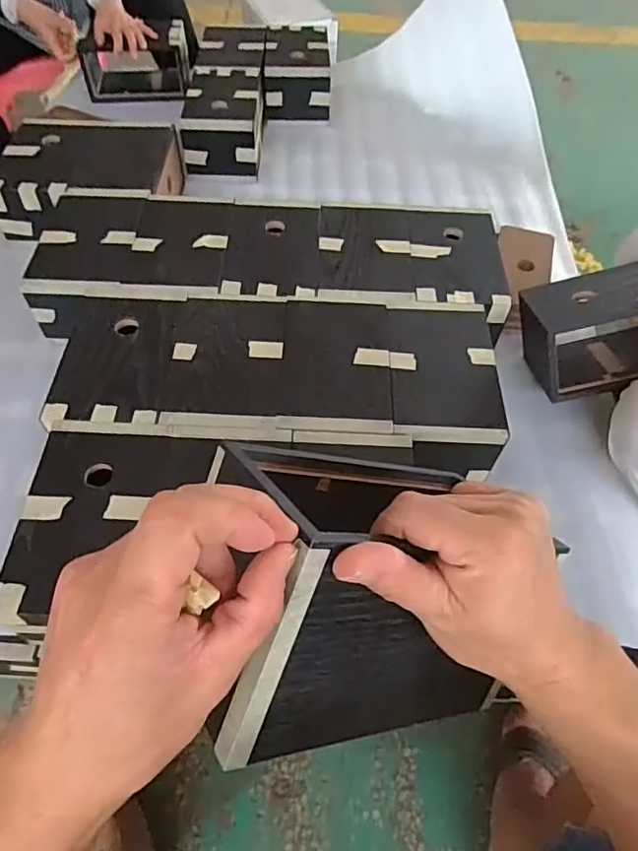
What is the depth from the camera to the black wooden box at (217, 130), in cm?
112.8
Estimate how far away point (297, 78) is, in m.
1.205
